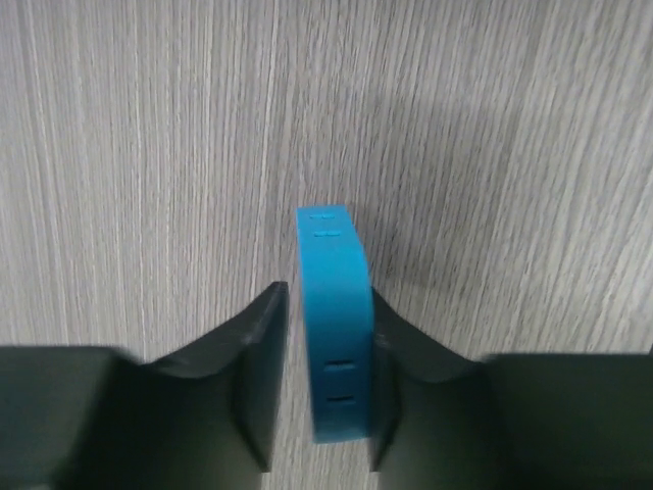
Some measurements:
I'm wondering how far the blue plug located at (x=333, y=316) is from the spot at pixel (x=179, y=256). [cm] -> Approximately 12.8 centimeters.
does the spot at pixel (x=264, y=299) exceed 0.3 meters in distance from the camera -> No.
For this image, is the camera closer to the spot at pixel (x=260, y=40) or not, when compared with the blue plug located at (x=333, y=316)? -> No.
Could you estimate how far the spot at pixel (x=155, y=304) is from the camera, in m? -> Approximately 0.213 meters.
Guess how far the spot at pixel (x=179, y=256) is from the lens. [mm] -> Approximately 198 millimeters.
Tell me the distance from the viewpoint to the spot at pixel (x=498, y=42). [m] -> Approximately 0.125 meters.
